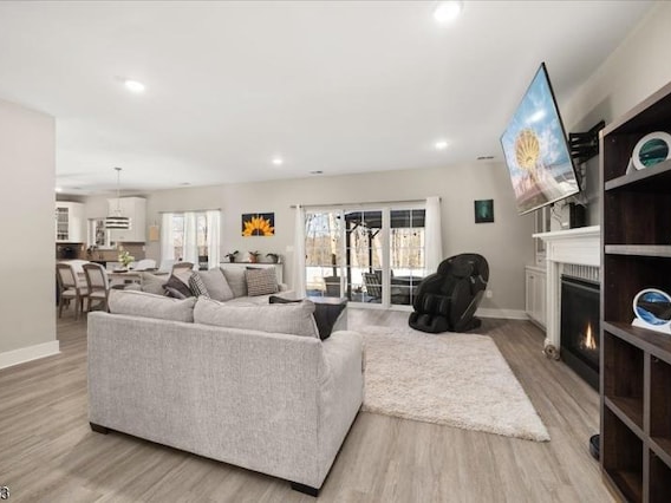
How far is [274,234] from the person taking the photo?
6.50 metres

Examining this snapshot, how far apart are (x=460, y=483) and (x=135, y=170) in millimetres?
6372

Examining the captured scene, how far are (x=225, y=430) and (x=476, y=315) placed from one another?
474 cm

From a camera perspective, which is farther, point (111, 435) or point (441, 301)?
point (441, 301)

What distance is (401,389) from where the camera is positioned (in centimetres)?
251

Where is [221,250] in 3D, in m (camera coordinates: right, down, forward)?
(-2.59, -0.01, 6.85)

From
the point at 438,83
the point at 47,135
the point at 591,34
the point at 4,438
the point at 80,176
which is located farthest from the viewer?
the point at 80,176

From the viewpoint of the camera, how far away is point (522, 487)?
1.52 meters

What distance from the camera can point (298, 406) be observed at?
1.41 metres

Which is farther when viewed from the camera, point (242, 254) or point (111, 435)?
point (242, 254)

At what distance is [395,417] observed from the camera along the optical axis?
2.12m

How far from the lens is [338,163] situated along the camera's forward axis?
5201 mm

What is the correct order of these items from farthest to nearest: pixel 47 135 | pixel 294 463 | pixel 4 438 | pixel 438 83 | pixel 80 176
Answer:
1. pixel 80 176
2. pixel 47 135
3. pixel 438 83
4. pixel 4 438
5. pixel 294 463

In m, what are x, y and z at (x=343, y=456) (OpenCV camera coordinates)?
(0.04, 1.14, 1.71)

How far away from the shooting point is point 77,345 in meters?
3.52

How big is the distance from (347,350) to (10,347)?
345cm

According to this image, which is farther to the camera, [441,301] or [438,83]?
[441,301]

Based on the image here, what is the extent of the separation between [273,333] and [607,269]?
1594mm

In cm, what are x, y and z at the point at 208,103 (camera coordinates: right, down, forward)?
(-125, -145, 296)

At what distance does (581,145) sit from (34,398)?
4.90 m

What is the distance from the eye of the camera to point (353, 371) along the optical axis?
1942mm

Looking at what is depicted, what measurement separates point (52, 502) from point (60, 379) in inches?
67.5

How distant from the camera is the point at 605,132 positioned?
4.84 feet
